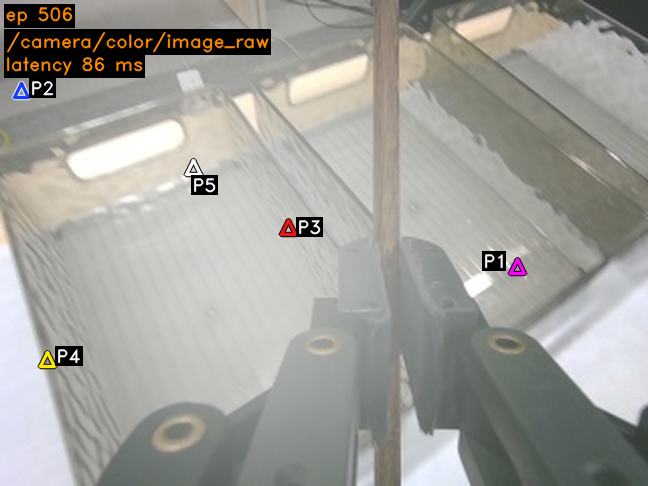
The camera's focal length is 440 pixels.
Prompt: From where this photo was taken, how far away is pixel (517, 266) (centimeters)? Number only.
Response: 32.6

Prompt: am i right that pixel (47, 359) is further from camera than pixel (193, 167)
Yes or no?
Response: no

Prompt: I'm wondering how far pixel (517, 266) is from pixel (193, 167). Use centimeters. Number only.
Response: 27.3

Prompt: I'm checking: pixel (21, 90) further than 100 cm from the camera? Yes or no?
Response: yes

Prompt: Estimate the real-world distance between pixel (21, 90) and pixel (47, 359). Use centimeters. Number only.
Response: 166.4

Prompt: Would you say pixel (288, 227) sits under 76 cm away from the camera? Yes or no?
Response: yes

